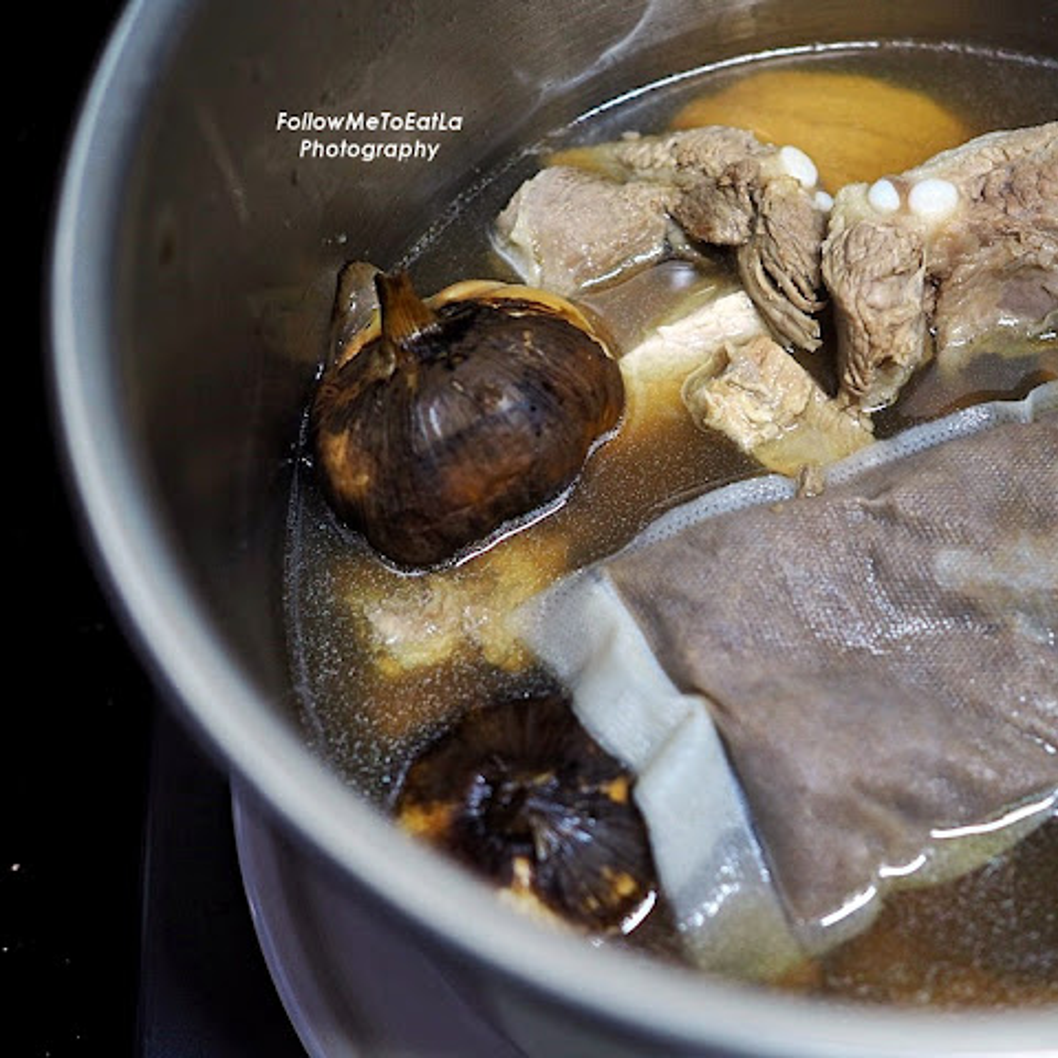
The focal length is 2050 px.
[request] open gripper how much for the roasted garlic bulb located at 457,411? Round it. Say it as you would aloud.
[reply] Five centimetres.
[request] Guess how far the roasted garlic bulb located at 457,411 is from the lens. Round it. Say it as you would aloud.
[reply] Thirty-two centimetres.
